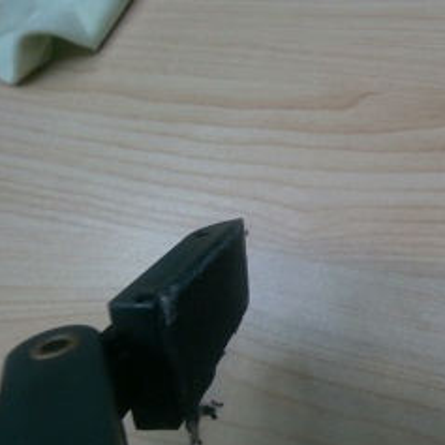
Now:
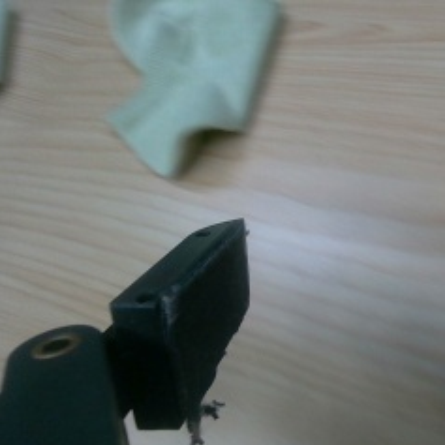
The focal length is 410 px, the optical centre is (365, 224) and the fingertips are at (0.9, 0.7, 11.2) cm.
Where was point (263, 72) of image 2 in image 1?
[126, 9]
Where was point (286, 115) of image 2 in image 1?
[142, 40]
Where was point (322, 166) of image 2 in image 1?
[167, 74]
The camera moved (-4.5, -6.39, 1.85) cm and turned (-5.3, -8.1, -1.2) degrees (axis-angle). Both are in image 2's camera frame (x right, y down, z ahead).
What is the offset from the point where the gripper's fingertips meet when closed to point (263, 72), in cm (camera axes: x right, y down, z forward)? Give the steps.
In image 1: (126, 9)
Lens distortion: small
Without the rotation = (126, 9) rotated by (5.3, 8.1, 1.2) degrees = (193, -29)
Shift in y = -29 - 72 = -101 px
Pixels from centre = -29 - 224 = -253 px
Depth = (focal length · move down - pixels from centre · move ahead) / shift = (410 · (-6.39) - (-253) · 1.85) / (-101) = (-2619.9 - (-468.05)) / (-101) = -2151.85 / (-101) = 21.3 cm
Right of the camera = (x - centre x) · depth / focal length = (263 - 365) · 21.3 / 410 = -5.3 cm
Down from the camera = (y - centre y) · depth / focal length = (72 - 224) · 21.3 / 410 = -7.9 cm
From the fingertips = (right, down, depth) - fingertips = (-5.3, -7.9, 21.3) - (0.9, 0.7, 11.2) = (-6.2, -8.6, 10.1) cm
Between the fingers? no
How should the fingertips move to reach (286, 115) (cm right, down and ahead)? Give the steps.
In image 1: (142, 40)
Lens distortion: small
Without the rotation = (142, 40) rotated by (5.3, 8.1, 1.2) degrees = (208, 2)
Shift in y = 2 - 115 = -113 px
Pixels from centre = 2 - 224 = -222 px
Depth = (focal length · move down - pixels from centre · move ahead) / shift = (410 · (-6.39) - (-222) · 1.85) / (-113) = (-2619.9 - (-410.7)) / (-113) = -2209.2 / (-113) = 19.6 cm
Right of the camera = (x - centre x) · depth / focal length = (286 - 365) · 19.6 / 410 = -3.8 cm
Down from the camera = (y - centre y) · depth / focal length = (115 - 224) · 19.6 / 410 = -5.2 cm
From the fingertips = (right, down, depth) - fingertips = (-3.8, -5.2, 19.6) - (0.9, 0.7, 11.2) = (-4.7, -5.9, 8.4) cm
Between the fingers? no
